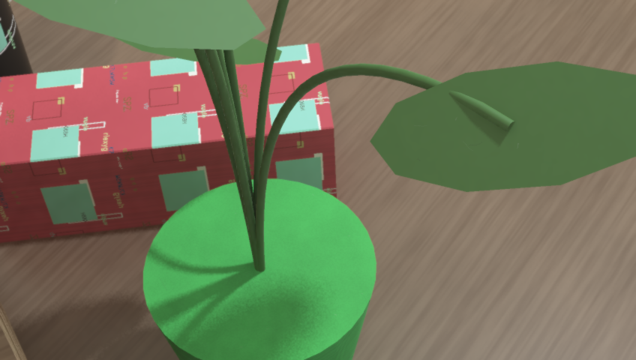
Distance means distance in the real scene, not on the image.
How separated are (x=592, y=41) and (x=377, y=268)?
0.260 meters

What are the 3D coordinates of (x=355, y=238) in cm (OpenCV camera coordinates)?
(1.9, 3.0, 54.0)

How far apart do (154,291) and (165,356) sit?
0.358 ft

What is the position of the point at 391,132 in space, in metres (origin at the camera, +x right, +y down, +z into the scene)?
(0.023, -0.015, 0.329)

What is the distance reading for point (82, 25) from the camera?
289mm

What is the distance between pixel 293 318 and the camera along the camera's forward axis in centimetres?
51.1

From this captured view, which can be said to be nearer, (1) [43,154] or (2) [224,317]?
(2) [224,317]

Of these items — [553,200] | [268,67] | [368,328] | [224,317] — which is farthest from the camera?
[553,200]

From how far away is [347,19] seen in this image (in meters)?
0.808

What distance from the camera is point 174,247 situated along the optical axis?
1.776 ft

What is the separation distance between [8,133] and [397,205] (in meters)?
0.247

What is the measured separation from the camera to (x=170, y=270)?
1.746 ft

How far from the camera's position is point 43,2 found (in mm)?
289

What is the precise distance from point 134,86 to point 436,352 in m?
0.247

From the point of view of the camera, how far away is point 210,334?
0.507 m

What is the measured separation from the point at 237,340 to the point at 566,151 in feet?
0.799

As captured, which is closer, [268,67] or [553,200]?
[268,67]

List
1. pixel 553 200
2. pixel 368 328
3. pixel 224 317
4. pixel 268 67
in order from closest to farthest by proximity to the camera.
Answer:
pixel 268 67, pixel 224 317, pixel 368 328, pixel 553 200

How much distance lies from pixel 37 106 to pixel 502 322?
312 millimetres

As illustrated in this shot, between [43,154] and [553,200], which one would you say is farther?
[553,200]

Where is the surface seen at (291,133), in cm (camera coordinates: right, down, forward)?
(-1.6, -2.8, 63.5)

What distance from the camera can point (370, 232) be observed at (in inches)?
26.59

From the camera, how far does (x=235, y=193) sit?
563mm
